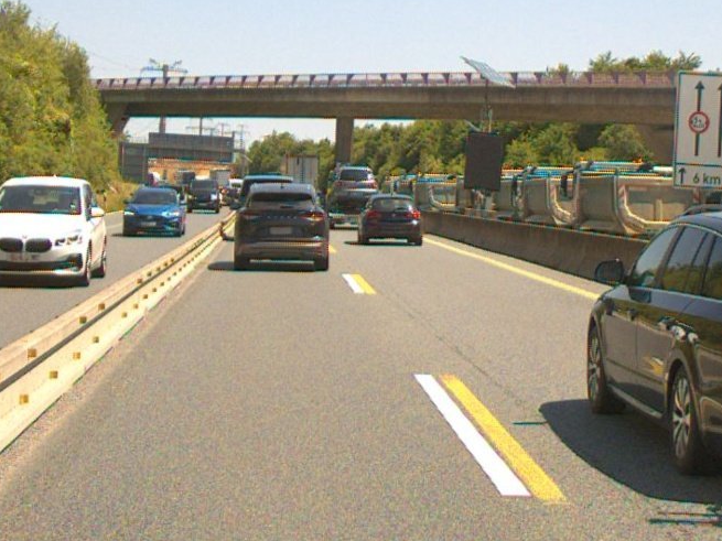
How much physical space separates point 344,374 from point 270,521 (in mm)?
6578

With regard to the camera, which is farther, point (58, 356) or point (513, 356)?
point (513, 356)

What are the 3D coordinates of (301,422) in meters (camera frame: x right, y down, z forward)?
(-0.40, 0.96, 11.82)

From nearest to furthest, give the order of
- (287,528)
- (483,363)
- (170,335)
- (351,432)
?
1. (287,528)
2. (351,432)
3. (483,363)
4. (170,335)

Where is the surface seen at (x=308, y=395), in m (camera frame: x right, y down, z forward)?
(-0.40, 0.88, 13.28)

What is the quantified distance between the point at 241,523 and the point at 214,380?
6.01m

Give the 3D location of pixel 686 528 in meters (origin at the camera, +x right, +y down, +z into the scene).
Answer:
(1.49, 1.13, 8.25)

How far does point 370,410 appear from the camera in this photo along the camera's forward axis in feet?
40.8

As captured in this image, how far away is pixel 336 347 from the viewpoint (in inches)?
676

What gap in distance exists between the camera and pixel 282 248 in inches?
1303

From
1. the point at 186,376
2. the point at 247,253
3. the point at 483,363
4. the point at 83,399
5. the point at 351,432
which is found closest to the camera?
the point at 351,432

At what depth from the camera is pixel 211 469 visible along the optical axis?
9691 millimetres

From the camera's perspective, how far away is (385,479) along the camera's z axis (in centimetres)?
950

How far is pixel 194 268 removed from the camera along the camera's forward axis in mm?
32711

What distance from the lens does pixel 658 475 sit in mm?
9827

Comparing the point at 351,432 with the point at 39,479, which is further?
the point at 351,432

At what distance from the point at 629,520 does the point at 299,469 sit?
80.9 inches

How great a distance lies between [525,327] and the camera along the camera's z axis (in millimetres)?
20277

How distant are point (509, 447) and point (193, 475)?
6.93 ft

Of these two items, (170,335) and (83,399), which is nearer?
(83,399)

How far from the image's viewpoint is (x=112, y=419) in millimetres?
11842

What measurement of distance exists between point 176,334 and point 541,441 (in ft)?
27.0

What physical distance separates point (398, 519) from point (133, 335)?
10.2m
